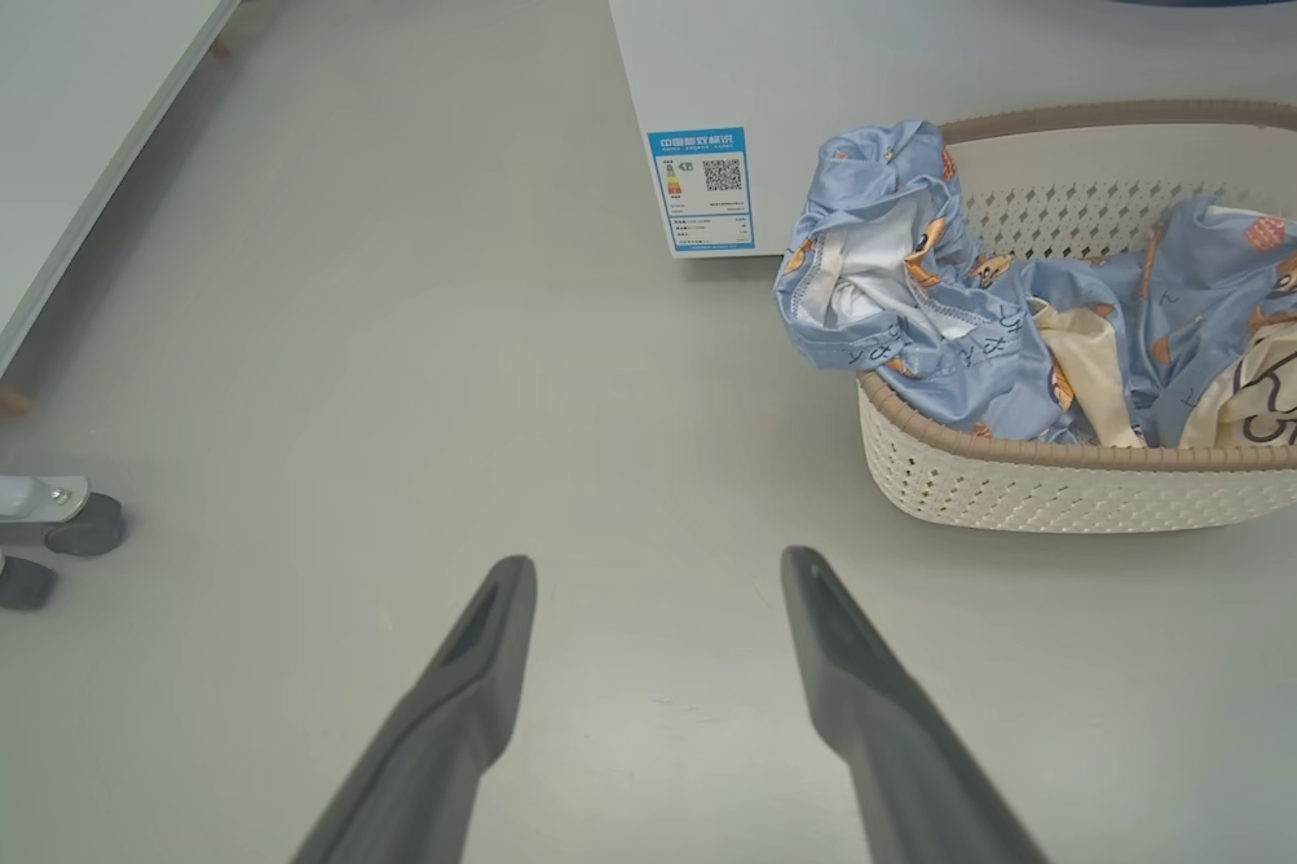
Input: Width of the blue label at column 701, row 186 please. I need it in centimeters. Reply in plain English.
Output: The span of the blue label at column 701, row 186 from edge to edge is 6.5 cm.
Input: What's the camera's distance to the blue label at column 701, row 186, in centimeters? Reply in plain English.
Output: From the lens, the blue label at column 701, row 186 is about 46.4 cm away.
Input: What is the distance between the camera and the basket at column 1114, row 455, in centimeters? Reply in plain English.
Output: From where the picture was taken, the basket at column 1114, row 455 is about 27.4 cm away.
